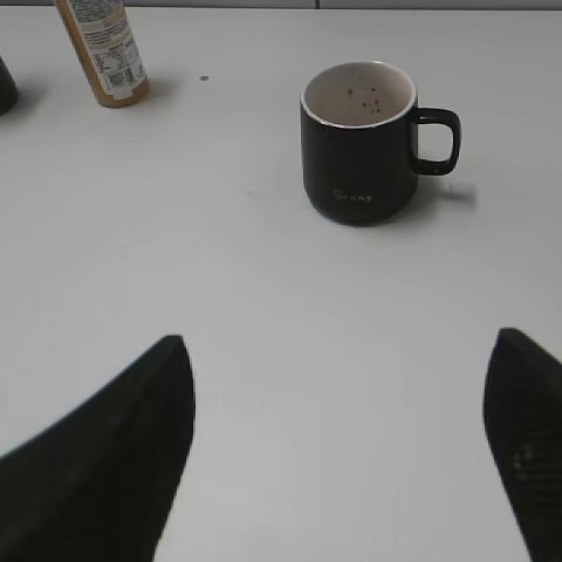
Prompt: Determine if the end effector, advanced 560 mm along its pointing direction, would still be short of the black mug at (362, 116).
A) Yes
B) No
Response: B)

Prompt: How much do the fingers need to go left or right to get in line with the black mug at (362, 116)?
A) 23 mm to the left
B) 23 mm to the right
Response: B)

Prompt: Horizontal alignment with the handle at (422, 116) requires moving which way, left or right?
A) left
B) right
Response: B)

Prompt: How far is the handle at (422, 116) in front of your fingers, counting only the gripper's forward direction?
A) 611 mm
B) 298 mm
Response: B)

